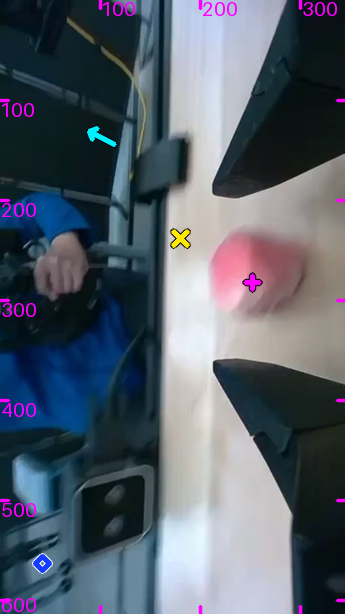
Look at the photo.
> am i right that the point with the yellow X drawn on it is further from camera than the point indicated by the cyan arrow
No
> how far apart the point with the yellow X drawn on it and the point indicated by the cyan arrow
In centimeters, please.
205.1 centimetres
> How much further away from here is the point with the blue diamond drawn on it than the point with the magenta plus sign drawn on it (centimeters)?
305.4 centimetres
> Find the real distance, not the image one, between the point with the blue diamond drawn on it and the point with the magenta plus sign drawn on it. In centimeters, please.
428.3 centimetres
